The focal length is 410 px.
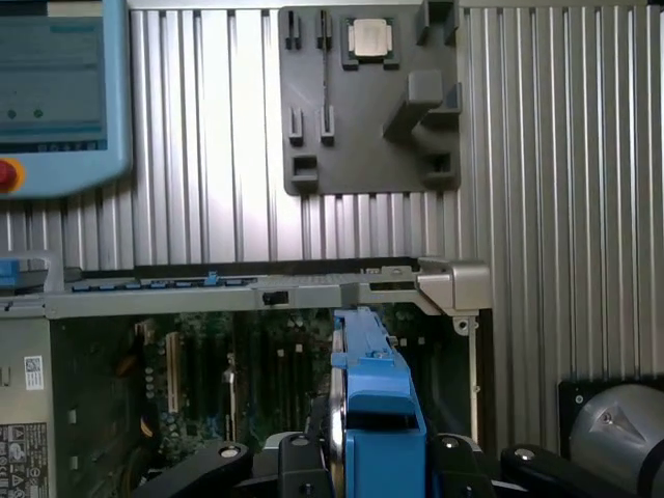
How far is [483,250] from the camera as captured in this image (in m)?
0.489

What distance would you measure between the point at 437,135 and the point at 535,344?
28.0 centimetres

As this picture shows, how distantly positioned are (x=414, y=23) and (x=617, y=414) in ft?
1.665

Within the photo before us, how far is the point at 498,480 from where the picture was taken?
0.093 m

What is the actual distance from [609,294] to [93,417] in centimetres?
57.9

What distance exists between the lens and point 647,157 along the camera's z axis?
0.494 metres

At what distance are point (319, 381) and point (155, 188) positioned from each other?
290 mm

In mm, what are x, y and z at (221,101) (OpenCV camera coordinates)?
(-127, -177, 471)

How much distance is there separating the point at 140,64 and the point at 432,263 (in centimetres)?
39.7

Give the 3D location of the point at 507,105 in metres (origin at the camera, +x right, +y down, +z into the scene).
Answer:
(0.212, -0.178, 0.486)

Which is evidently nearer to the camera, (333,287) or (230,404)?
(333,287)

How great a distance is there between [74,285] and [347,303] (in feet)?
0.887

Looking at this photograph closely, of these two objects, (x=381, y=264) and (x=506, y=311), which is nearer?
(x=381, y=264)

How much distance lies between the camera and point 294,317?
461 mm

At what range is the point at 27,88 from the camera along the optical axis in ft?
1.416

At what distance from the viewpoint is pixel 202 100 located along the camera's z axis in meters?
0.472

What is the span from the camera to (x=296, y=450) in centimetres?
9.4

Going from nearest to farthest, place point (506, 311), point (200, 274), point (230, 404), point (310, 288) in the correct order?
1. point (310, 288)
2. point (230, 404)
3. point (200, 274)
4. point (506, 311)

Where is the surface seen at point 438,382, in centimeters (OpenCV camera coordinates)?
(12.1, 14.5, 45.9)

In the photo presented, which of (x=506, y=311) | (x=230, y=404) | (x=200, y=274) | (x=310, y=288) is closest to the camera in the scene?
(x=310, y=288)

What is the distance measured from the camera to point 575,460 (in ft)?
1.587

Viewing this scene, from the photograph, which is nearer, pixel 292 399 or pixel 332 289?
pixel 332 289

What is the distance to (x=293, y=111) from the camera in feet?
1.496
